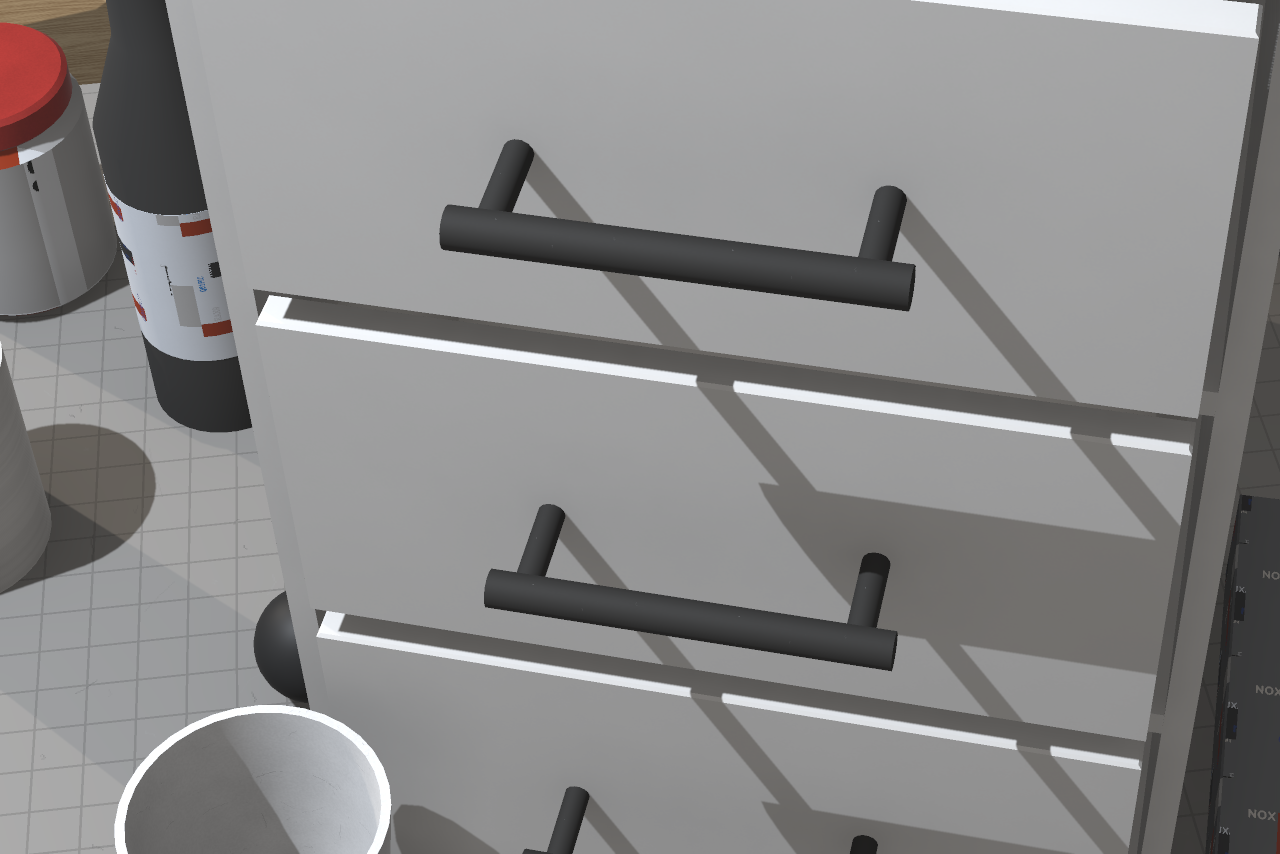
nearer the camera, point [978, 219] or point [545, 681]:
point [978, 219]
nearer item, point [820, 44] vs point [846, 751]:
point [820, 44]
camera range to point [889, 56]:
61.1cm
